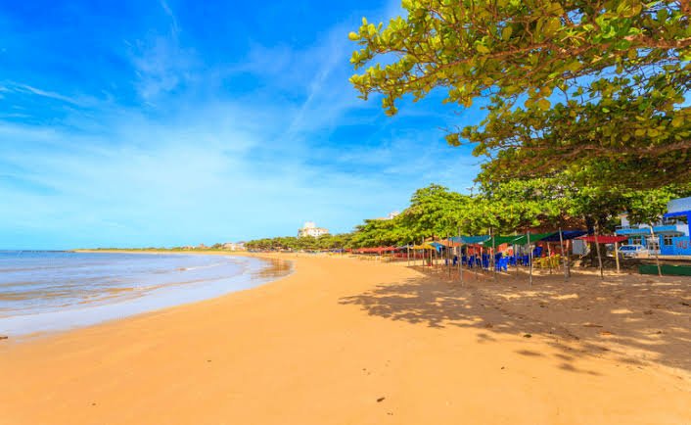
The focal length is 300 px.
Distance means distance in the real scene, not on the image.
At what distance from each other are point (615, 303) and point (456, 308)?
357 cm

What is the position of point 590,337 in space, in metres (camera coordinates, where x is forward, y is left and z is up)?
(4.89, -3.98, -2.03)

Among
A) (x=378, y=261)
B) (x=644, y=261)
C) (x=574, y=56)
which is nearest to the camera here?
(x=574, y=56)

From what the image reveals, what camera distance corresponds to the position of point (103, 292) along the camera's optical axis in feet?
45.3

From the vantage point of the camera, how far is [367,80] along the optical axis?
3.85 m

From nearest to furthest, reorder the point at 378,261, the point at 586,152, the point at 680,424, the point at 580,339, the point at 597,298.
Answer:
the point at 680,424 < the point at 580,339 < the point at 586,152 < the point at 597,298 < the point at 378,261

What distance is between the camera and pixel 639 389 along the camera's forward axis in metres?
3.16

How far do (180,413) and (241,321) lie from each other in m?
4.05

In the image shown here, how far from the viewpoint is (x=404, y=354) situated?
434cm

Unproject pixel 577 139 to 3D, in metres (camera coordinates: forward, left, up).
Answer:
(5.43, -4.19, 1.32)

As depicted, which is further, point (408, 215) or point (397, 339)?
point (408, 215)

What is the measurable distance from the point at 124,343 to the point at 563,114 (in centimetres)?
898

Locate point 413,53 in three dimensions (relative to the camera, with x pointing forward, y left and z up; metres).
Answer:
(3.42, -0.77, 1.81)

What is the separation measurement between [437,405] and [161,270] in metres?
32.5

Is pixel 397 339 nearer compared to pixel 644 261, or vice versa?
pixel 397 339

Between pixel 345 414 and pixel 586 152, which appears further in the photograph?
pixel 586 152

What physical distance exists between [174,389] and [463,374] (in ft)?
11.5

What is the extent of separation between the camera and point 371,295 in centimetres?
1004

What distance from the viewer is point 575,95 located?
15.5 feet

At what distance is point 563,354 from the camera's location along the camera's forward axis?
4.16 metres

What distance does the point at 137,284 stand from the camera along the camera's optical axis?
56.0 ft

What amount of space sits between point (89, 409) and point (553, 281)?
13616 mm

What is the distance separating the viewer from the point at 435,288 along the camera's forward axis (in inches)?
449
